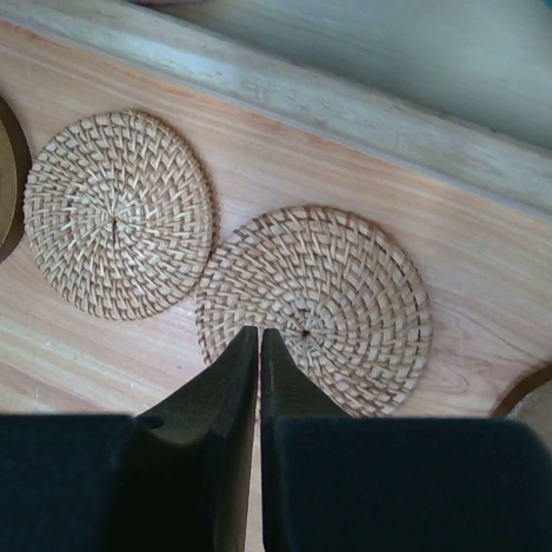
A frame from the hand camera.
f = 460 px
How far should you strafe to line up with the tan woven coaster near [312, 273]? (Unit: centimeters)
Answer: right by 2.1cm
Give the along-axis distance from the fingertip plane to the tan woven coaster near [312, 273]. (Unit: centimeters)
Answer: around 5.0cm
